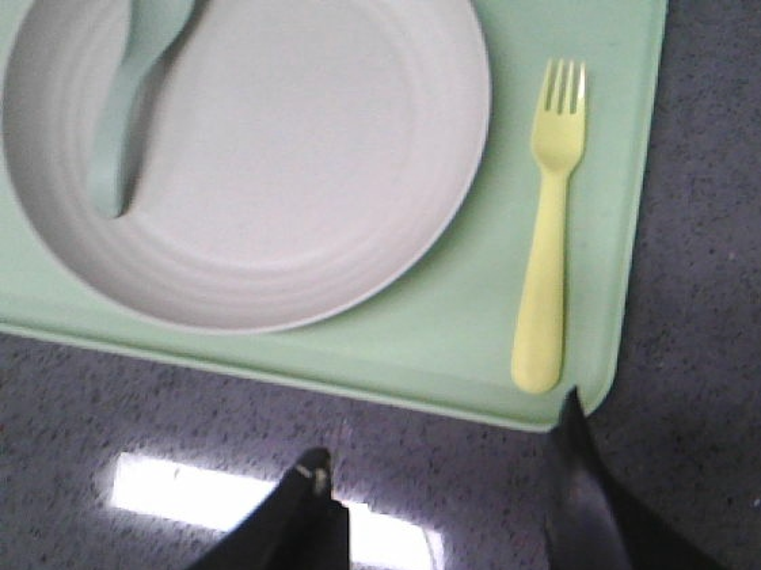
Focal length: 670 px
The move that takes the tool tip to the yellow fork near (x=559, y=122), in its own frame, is 2.3 in to the right, 1.7 in up and 9.3 in forward.
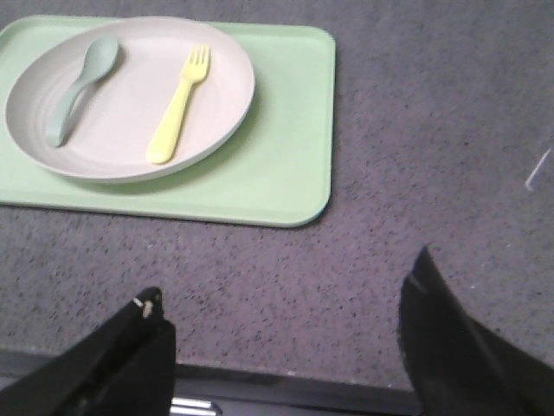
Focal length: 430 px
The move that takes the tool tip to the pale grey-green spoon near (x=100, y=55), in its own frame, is 7.3 in to the left, 2.1 in up and 14.5 in forward.
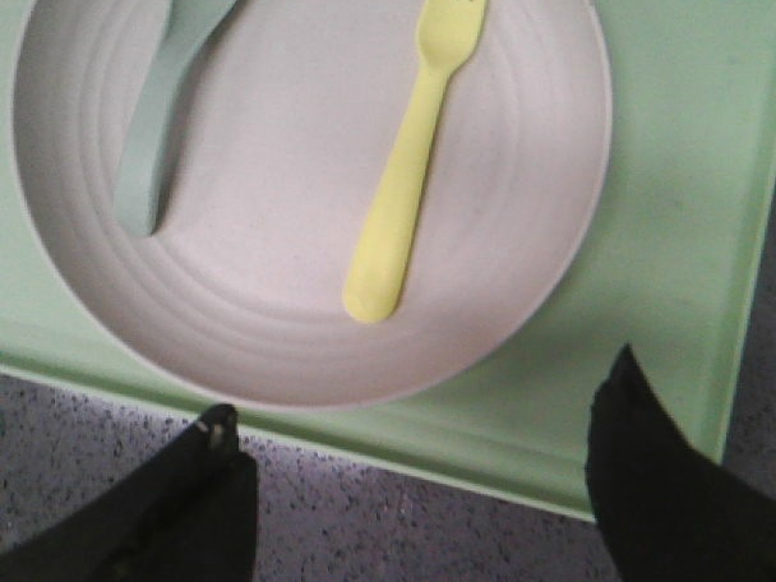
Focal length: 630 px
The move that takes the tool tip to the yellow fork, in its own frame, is 0.6 in to the right, 3.1 in up and 7.4 in forward.
